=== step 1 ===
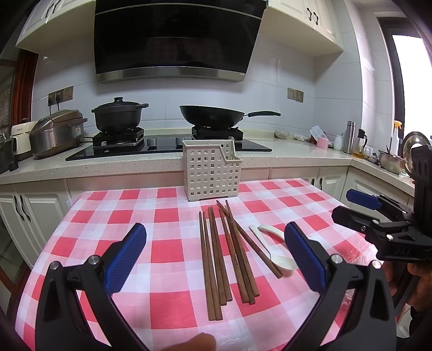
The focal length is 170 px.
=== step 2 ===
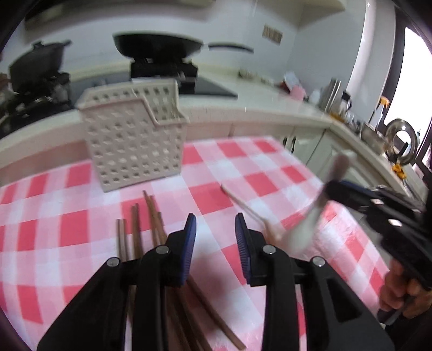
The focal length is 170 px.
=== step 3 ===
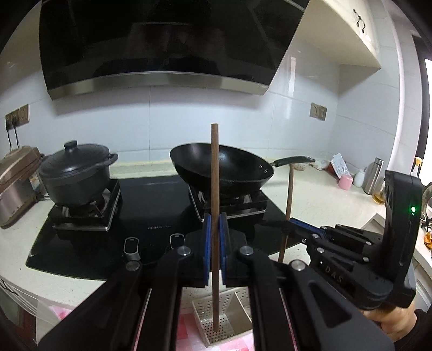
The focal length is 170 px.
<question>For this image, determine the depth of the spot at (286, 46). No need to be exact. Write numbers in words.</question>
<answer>Forty-three centimetres</answer>
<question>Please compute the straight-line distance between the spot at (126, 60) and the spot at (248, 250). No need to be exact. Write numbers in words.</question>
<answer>Fifty-nine centimetres</answer>
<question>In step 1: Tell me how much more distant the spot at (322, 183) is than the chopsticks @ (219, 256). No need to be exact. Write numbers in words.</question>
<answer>Forty-seven centimetres</answer>
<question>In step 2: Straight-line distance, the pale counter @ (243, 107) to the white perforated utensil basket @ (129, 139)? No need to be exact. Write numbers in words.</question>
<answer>Twenty-six centimetres</answer>
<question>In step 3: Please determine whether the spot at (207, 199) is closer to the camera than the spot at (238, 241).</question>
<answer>No</answer>
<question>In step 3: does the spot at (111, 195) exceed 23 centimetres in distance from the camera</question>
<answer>Yes</answer>
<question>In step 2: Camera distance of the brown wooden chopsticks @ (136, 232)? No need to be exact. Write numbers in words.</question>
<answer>Nineteen centimetres</answer>
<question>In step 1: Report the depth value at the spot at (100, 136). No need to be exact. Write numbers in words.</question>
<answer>Fifty-eight centimetres</answer>
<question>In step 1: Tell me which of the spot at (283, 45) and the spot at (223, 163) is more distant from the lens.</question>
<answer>The spot at (283, 45)</answer>
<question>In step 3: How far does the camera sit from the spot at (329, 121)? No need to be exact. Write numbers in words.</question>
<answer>Ninety-four centimetres</answer>
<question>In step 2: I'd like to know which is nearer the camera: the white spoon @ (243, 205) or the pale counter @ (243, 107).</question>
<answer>The white spoon</answer>
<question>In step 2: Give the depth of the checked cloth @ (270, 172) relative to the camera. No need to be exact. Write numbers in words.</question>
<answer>Thirty-five centimetres</answer>
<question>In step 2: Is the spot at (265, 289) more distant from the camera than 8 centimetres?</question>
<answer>Yes</answer>
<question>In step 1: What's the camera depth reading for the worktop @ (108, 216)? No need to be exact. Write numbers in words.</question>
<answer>Thirty-three centimetres</answer>
